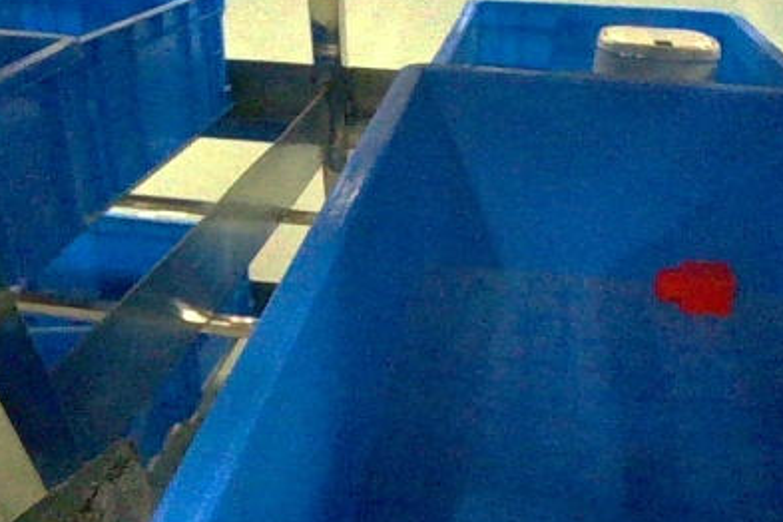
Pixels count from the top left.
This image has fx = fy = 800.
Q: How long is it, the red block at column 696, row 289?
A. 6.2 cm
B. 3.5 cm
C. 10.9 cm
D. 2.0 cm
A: A
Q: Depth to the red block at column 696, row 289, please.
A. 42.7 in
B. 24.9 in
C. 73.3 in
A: B
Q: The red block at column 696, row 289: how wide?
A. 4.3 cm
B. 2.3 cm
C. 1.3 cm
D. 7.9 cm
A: A
